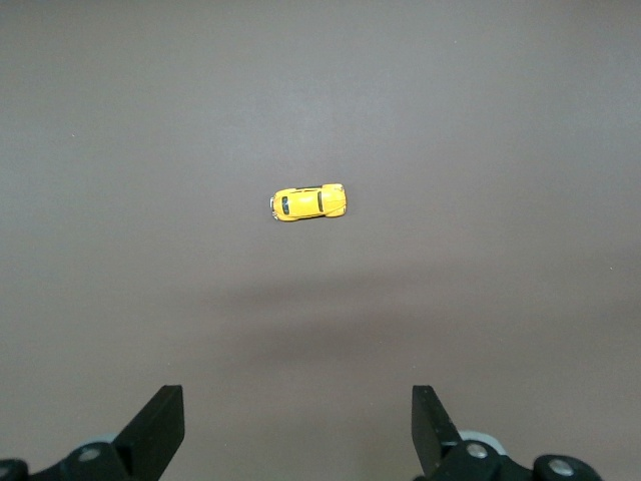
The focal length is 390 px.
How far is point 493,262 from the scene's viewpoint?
598 millimetres

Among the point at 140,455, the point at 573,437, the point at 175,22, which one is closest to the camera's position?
the point at 140,455

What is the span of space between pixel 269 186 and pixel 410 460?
501 mm

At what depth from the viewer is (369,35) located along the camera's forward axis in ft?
1.79

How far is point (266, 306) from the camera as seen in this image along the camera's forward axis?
60.3cm

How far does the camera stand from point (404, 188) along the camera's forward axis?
0.58m

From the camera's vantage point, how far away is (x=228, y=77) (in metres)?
0.55

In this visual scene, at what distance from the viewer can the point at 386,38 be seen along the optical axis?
0.55 meters

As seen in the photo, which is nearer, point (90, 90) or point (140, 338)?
point (90, 90)

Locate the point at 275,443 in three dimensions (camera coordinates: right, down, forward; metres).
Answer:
(-0.079, 0.327, 0.636)

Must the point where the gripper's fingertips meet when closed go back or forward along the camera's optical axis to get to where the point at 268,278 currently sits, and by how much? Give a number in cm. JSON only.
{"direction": "forward", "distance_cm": 43.3}

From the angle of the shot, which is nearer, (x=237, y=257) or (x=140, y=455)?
(x=140, y=455)

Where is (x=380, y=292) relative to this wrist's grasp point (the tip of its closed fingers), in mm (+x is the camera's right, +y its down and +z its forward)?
(98, 11, 438)

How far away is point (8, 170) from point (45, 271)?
0.15 m

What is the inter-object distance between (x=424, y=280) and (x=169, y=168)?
1.371ft

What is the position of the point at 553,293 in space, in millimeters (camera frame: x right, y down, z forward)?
(361, 76, 606)

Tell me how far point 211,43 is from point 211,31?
0.02 m

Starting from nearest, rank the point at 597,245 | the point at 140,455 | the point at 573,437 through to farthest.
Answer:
the point at 140,455 < the point at 597,245 < the point at 573,437

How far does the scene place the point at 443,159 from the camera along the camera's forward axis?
1.883ft

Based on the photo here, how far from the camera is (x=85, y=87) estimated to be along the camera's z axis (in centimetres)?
55.1

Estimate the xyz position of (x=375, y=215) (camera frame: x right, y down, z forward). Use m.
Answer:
(0.077, -0.044, 0.585)

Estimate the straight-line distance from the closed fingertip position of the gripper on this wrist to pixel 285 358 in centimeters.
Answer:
46.9

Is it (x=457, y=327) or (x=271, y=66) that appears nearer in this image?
(x=271, y=66)

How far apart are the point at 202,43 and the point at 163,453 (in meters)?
0.56

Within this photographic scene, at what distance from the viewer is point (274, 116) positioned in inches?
22.11

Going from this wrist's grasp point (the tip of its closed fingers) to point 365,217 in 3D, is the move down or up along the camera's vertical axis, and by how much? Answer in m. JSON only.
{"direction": "up", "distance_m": 0.103}

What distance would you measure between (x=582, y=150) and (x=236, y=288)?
56.0cm
